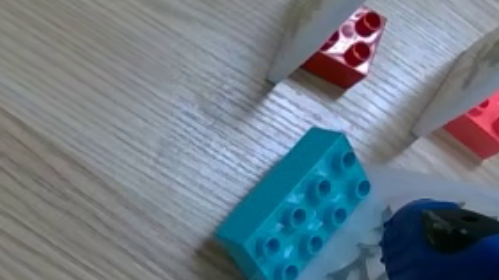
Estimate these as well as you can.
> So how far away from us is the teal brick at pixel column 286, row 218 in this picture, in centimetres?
27.5
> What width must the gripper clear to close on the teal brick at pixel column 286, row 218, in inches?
1.4
